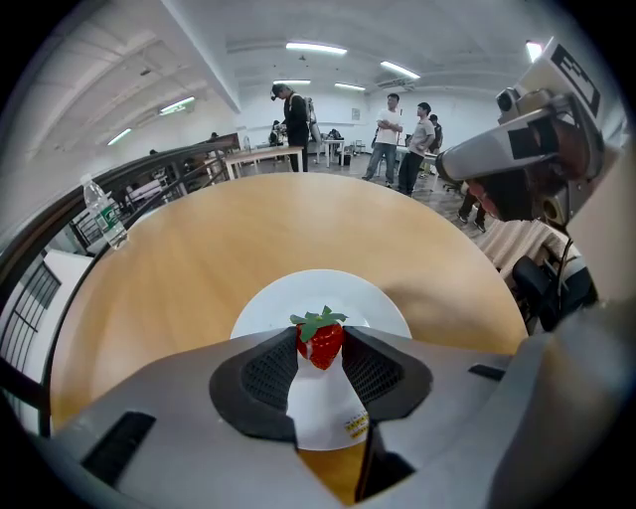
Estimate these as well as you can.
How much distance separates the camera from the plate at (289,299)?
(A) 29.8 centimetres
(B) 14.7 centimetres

(B)

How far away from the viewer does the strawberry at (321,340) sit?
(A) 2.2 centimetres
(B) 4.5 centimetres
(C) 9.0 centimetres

(C)

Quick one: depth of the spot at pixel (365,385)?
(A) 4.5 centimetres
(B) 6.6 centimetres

(B)

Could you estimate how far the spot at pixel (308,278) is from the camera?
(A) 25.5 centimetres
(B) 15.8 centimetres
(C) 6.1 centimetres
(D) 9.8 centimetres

(B)

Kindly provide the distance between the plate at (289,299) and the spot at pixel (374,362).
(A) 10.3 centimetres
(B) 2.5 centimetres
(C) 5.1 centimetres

(A)

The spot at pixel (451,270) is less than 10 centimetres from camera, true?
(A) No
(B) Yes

(A)

